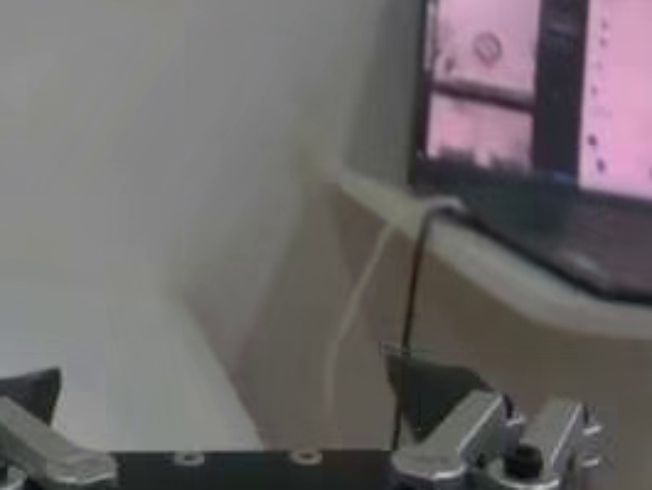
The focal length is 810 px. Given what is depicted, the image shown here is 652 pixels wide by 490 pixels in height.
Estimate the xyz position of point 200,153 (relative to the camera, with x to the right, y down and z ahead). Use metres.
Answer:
(-0.119, -0.086, 0.754)

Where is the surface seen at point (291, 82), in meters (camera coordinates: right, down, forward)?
(-0.034, -0.154, 0.768)

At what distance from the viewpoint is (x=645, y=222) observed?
0.758 m

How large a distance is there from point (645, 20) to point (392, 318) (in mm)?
386

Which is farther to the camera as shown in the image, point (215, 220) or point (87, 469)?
point (215, 220)

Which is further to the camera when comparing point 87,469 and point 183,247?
point 183,247

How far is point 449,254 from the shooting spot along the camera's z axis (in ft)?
1.941

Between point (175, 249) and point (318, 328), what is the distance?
17.7 cm

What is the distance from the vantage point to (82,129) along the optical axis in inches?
27.67

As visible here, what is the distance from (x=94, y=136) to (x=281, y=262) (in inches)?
8.93

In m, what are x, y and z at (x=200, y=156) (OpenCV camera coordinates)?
(-0.119, -0.083, 0.754)

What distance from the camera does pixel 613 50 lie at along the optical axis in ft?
2.698

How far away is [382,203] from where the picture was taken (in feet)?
2.281

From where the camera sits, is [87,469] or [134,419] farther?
[134,419]

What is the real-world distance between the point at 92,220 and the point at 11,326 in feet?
0.471

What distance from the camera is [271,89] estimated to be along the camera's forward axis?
762 millimetres

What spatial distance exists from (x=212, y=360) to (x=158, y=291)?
0.138m

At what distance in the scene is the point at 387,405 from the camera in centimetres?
90.6

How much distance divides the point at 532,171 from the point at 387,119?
0.472 feet

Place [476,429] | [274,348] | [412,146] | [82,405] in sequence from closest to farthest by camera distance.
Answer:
[476,429]
[82,405]
[412,146]
[274,348]

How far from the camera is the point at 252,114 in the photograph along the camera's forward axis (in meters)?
0.762

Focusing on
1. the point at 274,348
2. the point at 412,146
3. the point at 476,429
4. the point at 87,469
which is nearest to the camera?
the point at 87,469

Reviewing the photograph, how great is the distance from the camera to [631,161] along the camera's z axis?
2.701ft
